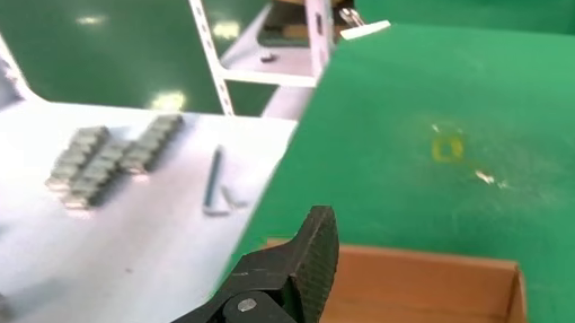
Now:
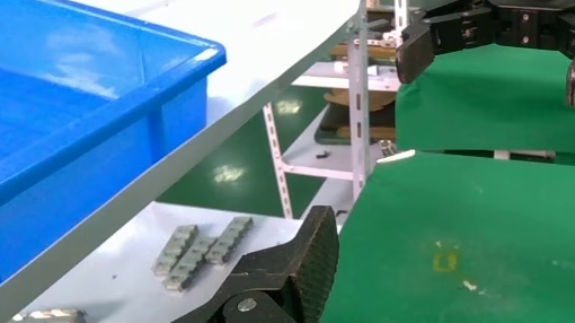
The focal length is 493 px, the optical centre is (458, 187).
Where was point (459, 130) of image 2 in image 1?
[432, 17]
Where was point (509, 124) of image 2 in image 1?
[491, 9]
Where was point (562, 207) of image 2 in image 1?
out of view
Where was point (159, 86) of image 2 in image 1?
out of view
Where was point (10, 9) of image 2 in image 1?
out of view
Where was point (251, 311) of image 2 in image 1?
on the gripper
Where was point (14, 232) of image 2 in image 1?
out of view
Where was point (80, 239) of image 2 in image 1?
out of view
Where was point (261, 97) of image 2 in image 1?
out of view
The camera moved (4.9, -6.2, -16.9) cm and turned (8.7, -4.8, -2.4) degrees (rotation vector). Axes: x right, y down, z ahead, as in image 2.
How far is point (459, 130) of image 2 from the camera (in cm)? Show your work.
Match in image 1: (432, 17)
Lens distortion: small
With the camera's turn undone = (432, 17) rotated by (-8.7, 4.8, 2.4) degrees = (479, 97)
Parallax in y = 97 - 130 = -33 px
Pixels from centre = 97 - 187 = -90 px
Depth = (focal length · move down - pixels from centre · move ahead) / parallax = (493 · (-6.2) - (-90) · (-16.9)) / (-33) = (-3056.6 - 1521) / (-33) = -4577.6 / (-33) = 138.7 cm
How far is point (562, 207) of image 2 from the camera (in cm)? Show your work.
Match in image 1: out of view, so can't triangulate
Depth ≈ 78.2 cm
